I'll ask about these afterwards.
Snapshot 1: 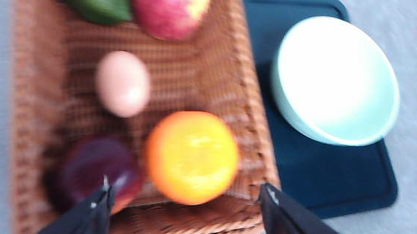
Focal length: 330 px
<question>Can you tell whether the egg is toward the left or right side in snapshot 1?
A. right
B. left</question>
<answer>B</answer>
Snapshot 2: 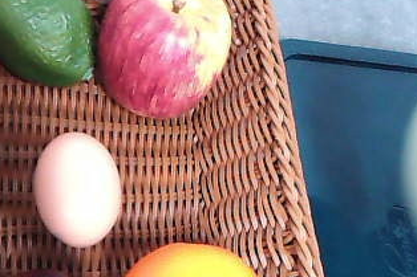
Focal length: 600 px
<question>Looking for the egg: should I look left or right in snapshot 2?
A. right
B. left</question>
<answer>B</answer>
